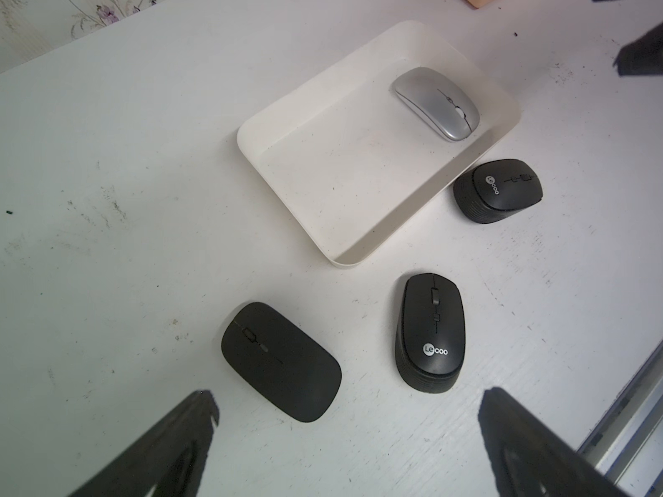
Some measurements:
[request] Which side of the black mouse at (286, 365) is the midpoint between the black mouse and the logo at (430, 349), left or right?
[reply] right
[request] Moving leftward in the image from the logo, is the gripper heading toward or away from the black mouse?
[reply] toward
